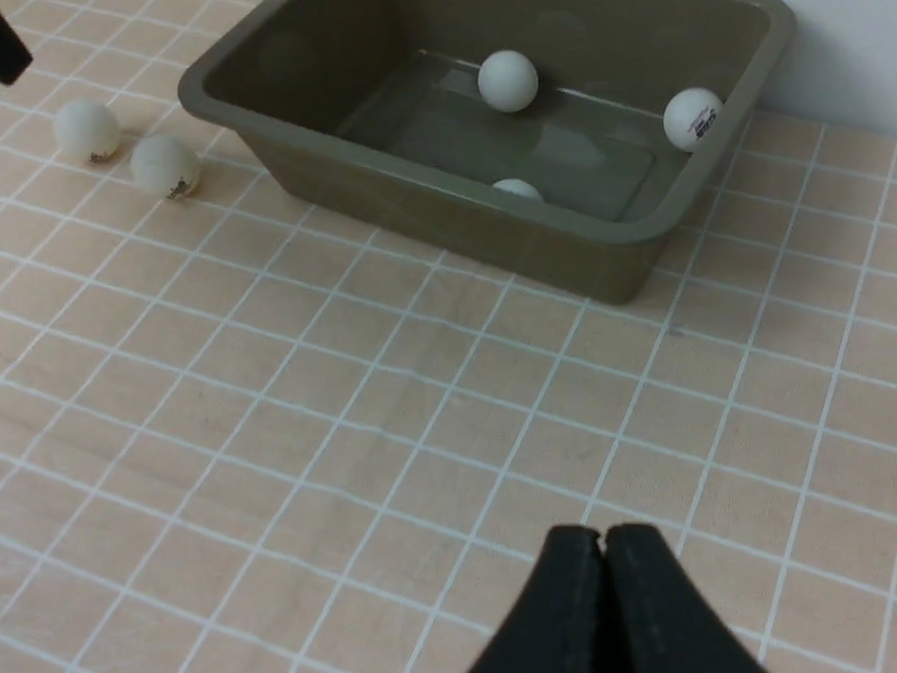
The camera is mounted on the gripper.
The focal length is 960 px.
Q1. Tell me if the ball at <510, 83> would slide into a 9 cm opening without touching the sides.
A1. yep

